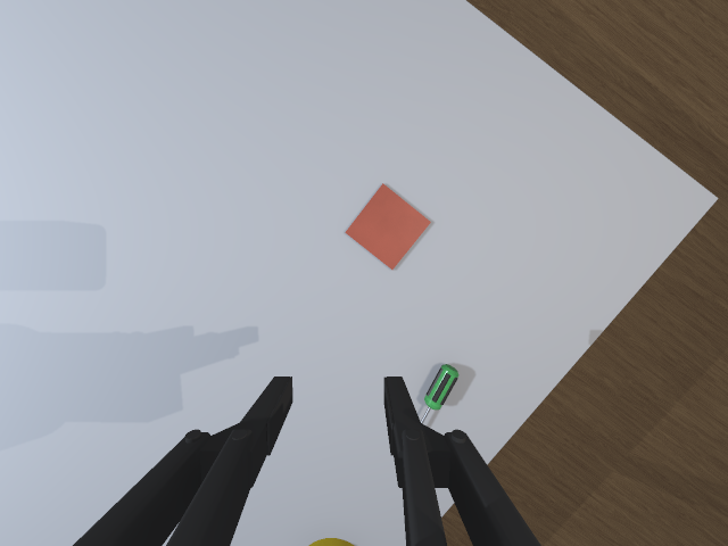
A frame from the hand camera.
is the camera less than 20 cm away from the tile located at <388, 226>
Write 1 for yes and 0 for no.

0

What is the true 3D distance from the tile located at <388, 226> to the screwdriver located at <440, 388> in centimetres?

18.7 cm

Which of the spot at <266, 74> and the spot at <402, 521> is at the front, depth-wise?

the spot at <266, 74>

